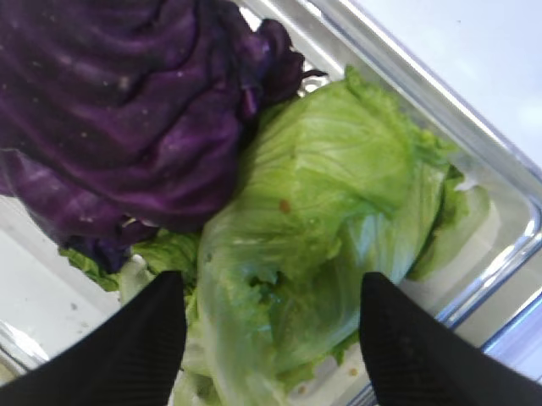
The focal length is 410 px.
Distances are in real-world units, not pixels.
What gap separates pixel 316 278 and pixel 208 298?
3.6 cm

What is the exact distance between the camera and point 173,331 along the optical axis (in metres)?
0.105

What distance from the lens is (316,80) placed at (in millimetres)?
144

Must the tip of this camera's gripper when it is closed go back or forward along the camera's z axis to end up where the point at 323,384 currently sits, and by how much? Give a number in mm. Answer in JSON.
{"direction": "forward", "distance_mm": 55}

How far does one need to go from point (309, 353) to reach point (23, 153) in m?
0.113

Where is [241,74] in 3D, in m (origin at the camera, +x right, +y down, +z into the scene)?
(-0.009, -0.034, 0.122)

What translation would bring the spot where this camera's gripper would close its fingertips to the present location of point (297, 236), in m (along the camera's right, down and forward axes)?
(0.007, -0.019, 0.002)

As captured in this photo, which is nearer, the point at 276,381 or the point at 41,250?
the point at 276,381

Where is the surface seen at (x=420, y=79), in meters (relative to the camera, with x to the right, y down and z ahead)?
(0.048, -0.036, 0.135)

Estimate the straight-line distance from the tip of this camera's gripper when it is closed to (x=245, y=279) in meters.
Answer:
0.018

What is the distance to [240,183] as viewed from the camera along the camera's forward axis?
12.9cm

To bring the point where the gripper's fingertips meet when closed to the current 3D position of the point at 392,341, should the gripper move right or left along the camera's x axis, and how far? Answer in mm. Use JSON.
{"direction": "right", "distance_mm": 26}

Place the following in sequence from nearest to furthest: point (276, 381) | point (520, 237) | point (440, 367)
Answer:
point (440, 367) → point (276, 381) → point (520, 237)

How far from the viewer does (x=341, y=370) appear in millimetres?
173

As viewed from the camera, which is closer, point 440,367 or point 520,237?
point 440,367

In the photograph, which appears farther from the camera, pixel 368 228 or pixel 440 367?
pixel 368 228

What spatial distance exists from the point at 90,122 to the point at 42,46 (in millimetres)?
24

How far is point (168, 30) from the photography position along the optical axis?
116 millimetres

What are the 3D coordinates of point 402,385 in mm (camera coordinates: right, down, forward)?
(26, 40, 85)

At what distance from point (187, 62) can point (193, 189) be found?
0.036 meters

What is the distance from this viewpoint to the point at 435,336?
83 mm

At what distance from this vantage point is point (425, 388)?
73mm

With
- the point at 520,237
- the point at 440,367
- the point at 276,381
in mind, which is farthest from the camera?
the point at 520,237

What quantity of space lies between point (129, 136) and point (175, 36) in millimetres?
31

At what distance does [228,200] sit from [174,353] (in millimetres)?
45

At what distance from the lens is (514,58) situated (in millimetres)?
154

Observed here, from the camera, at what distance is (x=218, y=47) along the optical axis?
120mm
